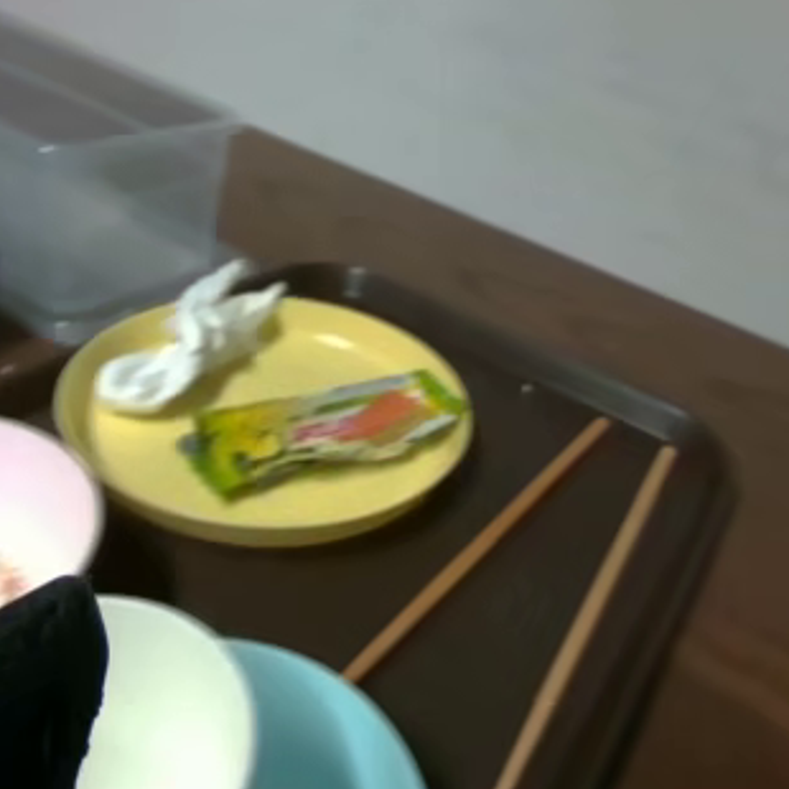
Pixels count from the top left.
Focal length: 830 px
**If I'm looking through this camera, how far away is the yellow plate at (334, 347) (m)?**
0.456 metres

**Please give distance of the light blue bowl at (334, 757) from the snack wrapper at (362, 423). Use m.**
0.193 metres

**From the camera's point of view, which is nearer: the snack wrapper at (362, 423) or the light blue bowl at (334, 757)?**
The light blue bowl

